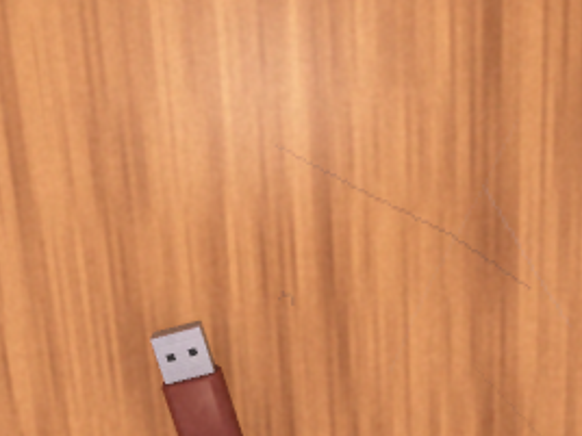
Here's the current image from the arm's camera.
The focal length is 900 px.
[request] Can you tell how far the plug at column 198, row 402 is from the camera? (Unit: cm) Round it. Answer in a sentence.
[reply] It's about 21 cm away.
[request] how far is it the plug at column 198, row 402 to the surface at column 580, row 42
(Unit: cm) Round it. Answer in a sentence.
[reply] My estimate is 12 cm.
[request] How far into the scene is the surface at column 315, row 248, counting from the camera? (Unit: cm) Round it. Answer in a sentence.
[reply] I'd estimate 21 cm.
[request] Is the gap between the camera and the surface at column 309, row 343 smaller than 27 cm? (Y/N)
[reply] Y
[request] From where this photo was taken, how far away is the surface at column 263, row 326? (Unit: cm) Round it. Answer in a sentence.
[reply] It's roughly 21 cm from the lens.
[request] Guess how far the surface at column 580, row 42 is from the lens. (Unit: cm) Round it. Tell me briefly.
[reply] About 20 cm from the camera.
